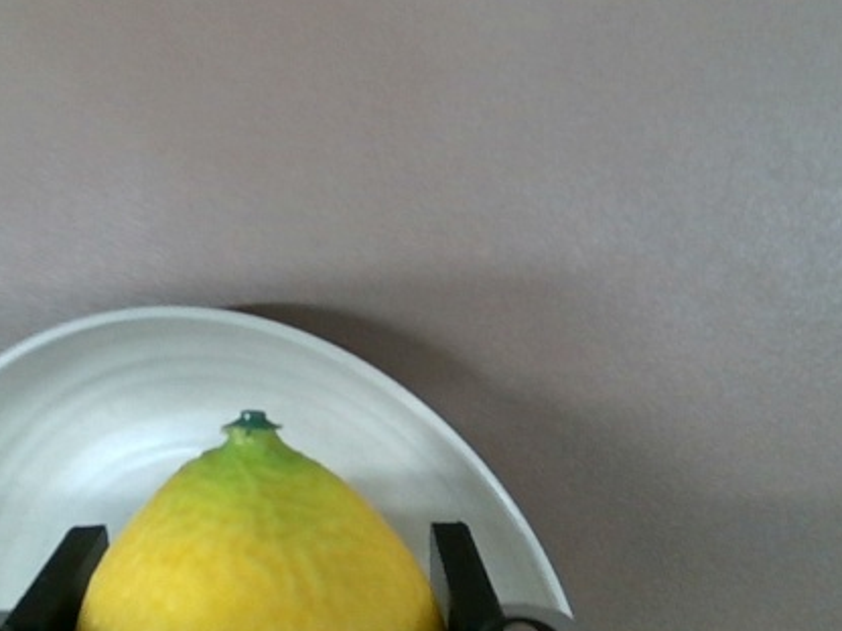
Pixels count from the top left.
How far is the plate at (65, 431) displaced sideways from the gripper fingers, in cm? left by 6.0
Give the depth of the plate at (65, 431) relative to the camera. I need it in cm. 21.8
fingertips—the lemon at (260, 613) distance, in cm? 6.6
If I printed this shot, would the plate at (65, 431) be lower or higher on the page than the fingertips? higher
